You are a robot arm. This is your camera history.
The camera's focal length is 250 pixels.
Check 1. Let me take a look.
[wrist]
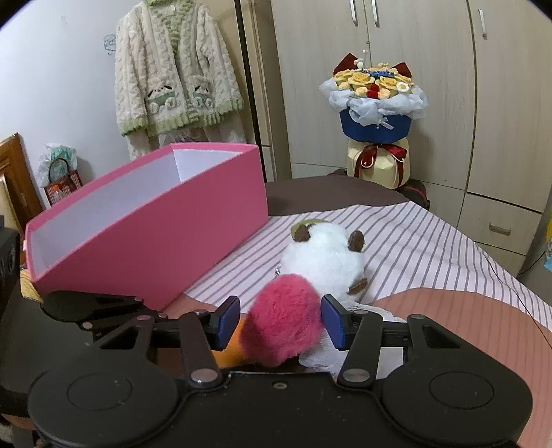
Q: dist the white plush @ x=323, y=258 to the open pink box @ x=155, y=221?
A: 148 millimeters
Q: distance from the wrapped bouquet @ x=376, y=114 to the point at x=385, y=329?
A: 576 millimeters
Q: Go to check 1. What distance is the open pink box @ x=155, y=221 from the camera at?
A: 211 millimeters
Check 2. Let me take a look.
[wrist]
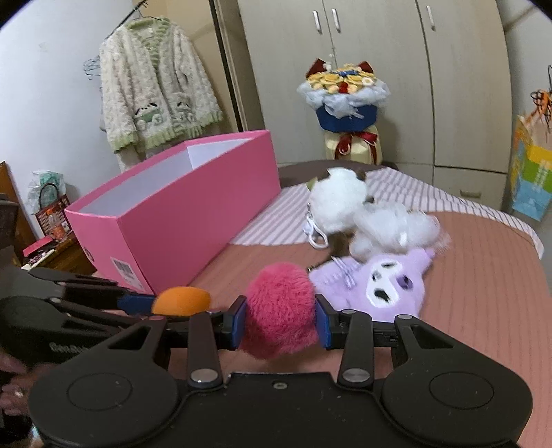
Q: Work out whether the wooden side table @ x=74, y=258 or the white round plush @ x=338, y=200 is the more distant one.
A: the wooden side table
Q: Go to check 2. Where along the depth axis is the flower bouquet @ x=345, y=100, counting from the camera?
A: 613 millimeters
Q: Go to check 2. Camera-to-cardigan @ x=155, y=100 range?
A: 871 millimeters
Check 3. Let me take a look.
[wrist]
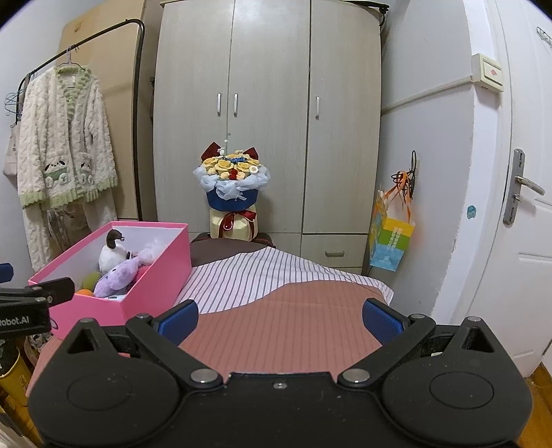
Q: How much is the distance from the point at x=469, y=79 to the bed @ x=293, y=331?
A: 727 millimeters
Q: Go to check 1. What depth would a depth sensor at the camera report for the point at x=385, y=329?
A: 86 millimeters
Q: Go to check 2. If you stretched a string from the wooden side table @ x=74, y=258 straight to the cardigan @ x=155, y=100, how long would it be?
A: 821 millimeters
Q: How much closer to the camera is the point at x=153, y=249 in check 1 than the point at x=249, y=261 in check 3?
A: 376 millimeters
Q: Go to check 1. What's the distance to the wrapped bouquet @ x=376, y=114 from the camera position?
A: 515 millimeters
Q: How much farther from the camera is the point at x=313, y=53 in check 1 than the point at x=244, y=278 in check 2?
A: 448 millimeters
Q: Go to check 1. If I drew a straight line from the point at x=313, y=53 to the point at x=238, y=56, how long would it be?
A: 415 millimeters
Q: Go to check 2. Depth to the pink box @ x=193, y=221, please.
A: 267 millimeters
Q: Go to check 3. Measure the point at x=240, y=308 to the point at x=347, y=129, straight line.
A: 954 millimeters
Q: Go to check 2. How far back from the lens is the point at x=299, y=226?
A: 333 millimeters
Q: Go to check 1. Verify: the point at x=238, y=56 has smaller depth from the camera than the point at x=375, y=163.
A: no
